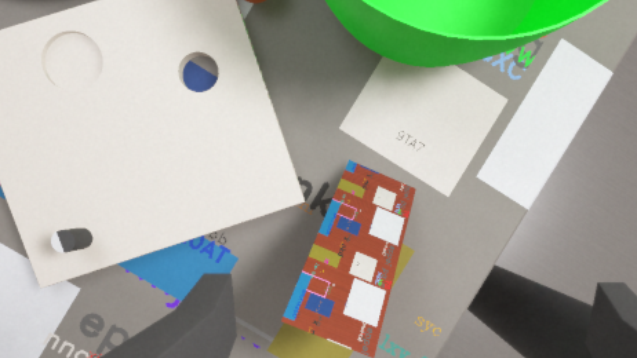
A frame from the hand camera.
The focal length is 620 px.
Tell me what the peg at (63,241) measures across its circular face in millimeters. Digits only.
16
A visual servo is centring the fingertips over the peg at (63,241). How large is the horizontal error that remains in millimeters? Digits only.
202
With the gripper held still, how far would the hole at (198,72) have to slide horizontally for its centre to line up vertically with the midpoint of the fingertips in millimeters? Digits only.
165
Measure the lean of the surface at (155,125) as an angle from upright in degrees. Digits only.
90
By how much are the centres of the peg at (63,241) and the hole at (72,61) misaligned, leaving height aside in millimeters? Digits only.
127
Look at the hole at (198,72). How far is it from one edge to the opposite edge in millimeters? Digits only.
29
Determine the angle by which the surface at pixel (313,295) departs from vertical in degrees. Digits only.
38
